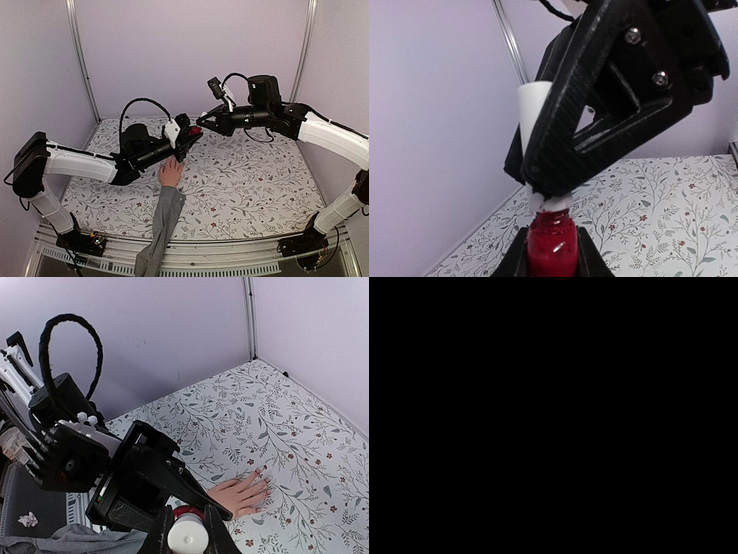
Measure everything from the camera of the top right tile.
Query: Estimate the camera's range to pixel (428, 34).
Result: 476 mm
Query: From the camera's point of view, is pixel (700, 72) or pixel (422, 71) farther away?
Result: Pixel (422, 71)
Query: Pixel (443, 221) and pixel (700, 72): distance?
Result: 635 mm
